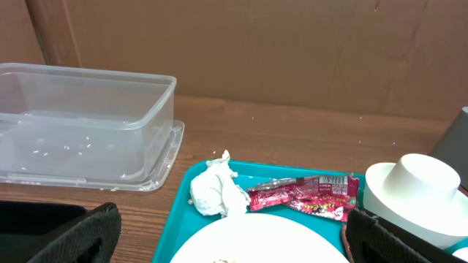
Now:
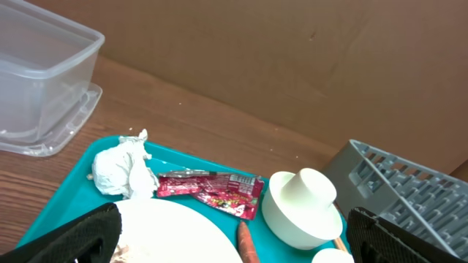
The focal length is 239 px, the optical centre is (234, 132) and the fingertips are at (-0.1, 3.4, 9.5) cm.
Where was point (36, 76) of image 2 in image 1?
[135, 126]
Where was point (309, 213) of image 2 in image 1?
[428, 206]
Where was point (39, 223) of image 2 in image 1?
[161, 246]
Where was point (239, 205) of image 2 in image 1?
[337, 208]
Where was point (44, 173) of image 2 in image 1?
[157, 204]
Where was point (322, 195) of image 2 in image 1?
[438, 182]
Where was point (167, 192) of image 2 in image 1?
[260, 205]
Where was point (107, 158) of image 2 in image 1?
[200, 183]
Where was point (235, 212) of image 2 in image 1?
[333, 216]
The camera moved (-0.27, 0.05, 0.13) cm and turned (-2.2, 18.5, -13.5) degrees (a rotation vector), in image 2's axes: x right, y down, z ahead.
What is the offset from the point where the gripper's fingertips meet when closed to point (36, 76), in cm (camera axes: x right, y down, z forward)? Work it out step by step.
In image 1: (135, 126)
Lens distortion: small
Without the rotation = (135, 126) rotated by (2.2, -18.5, 13.5) degrees = (33, 76)
Parallax in x = 33 - 36 = -3 px, too small to triangulate
Depth by eye ≈ 22.0 cm
Right of the camera ≈ -18.5 cm
Down from the camera ≈ -5.2 cm
Offset = (right, down, depth) - fingertips = (-18.5, -5.2, 22.0) - (-0.1, 3.4, 9.5) = (-18.4, -8.6, 12.5) cm
Would closing now pinch that exact spot? no
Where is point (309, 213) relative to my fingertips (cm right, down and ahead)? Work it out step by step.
In image 1: (428, 206)
Lens distortion: small
Without the rotation = (428, 206) rotated by (2.2, -18.5, 13.5) degrees = (306, 213)
Parallax in x = 306 - 309 = -3 px, too small to triangulate
Depth by eye ≈ 29.9 cm
Right of the camera ≈ 9.5 cm
Down from the camera ≈ 10.3 cm
Offset = (right, down, depth) - fingertips = (9.5, 10.3, 29.9) - (-0.1, 3.4, 9.5) = (9.6, 6.9, 20.4) cm
Would closing now pinch that exact spot? no
